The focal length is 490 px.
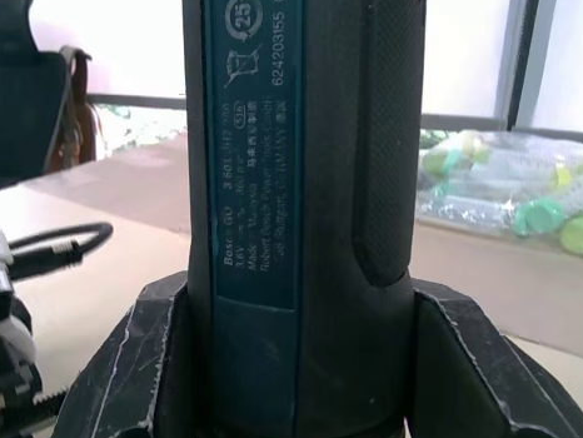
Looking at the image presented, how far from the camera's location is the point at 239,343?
0.235ft

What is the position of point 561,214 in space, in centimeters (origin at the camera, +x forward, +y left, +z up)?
(45.8, -24.4, 0.4)

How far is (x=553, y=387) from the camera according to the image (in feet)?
0.204

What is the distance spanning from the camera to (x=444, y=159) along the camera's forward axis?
0.567 metres

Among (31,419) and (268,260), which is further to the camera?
(31,419)

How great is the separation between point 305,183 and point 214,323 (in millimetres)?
26

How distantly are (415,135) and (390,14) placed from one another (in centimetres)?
1.7

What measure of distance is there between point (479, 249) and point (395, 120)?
433 millimetres

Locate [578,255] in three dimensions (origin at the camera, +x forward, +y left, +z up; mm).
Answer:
(451, -256, -33)

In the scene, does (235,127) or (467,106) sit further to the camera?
(467,106)

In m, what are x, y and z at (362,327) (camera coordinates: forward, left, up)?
(0.071, -0.010, -0.016)

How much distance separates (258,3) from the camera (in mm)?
62

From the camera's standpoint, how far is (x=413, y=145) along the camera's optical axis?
0.071m

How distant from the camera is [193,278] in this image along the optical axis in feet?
0.245

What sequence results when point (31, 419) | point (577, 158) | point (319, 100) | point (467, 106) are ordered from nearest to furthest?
point (319, 100), point (31, 419), point (577, 158), point (467, 106)

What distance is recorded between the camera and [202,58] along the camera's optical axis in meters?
0.066

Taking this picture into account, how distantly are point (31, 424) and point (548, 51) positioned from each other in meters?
0.882

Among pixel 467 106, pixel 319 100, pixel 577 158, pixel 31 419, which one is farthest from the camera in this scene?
pixel 467 106

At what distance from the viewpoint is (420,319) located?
3.14 inches

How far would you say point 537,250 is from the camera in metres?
0.463

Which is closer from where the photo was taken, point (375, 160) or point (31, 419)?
point (375, 160)

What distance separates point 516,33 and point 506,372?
89.7 cm

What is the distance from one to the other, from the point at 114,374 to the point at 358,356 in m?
0.034
